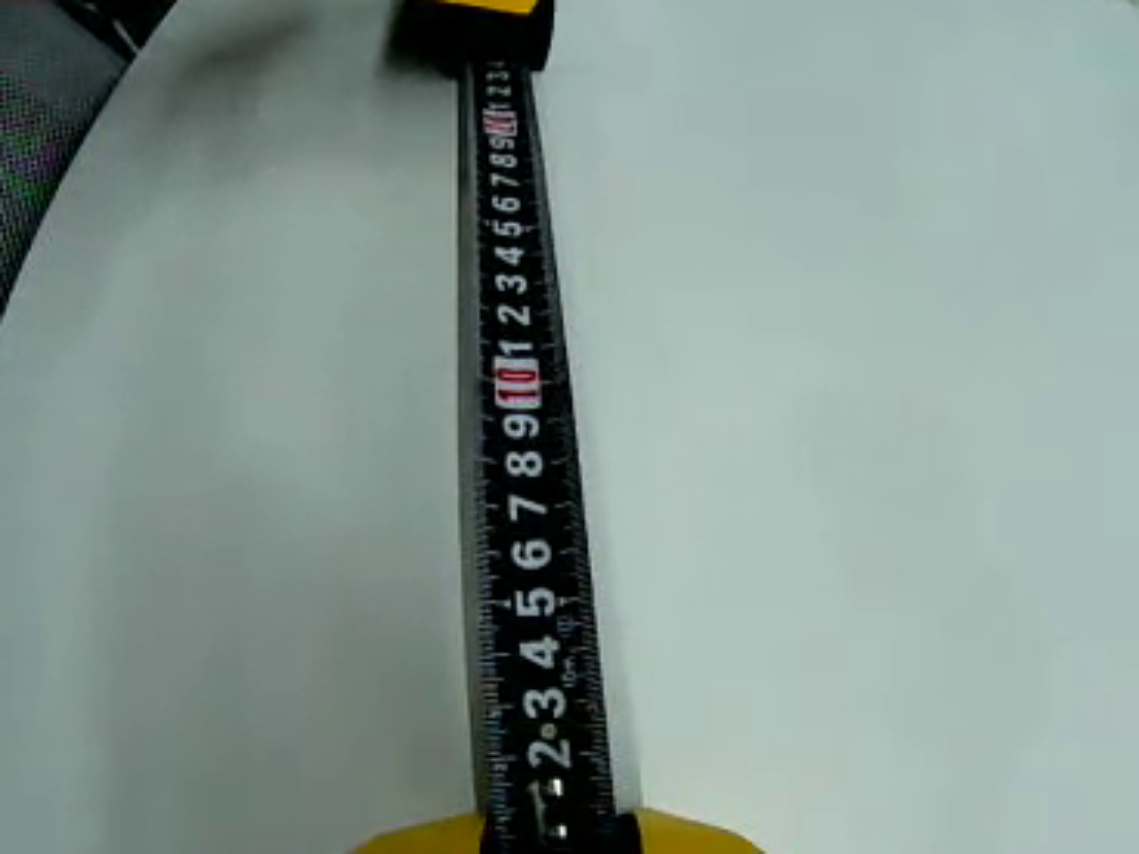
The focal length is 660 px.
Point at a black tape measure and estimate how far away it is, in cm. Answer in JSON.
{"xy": [549, 799], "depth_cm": 10.2}
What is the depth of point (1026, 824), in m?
0.115
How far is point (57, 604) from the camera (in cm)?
13.6
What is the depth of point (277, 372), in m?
0.156
